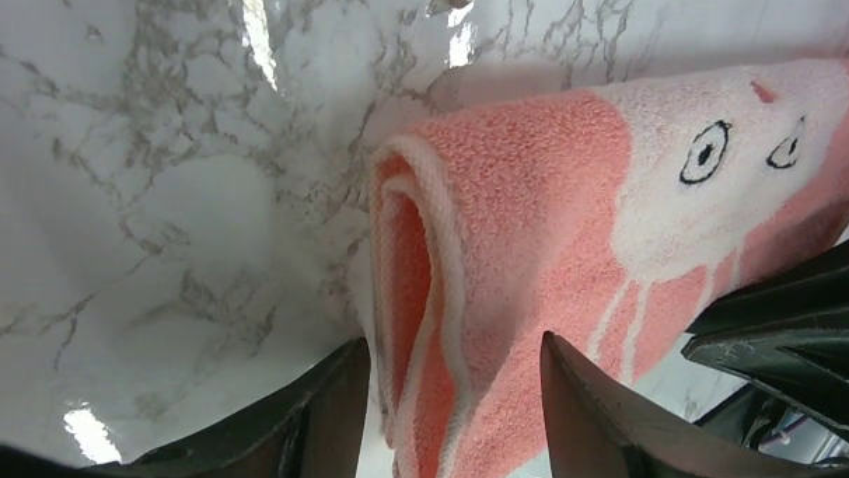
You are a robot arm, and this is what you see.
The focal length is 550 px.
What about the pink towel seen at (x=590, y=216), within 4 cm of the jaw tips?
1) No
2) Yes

1

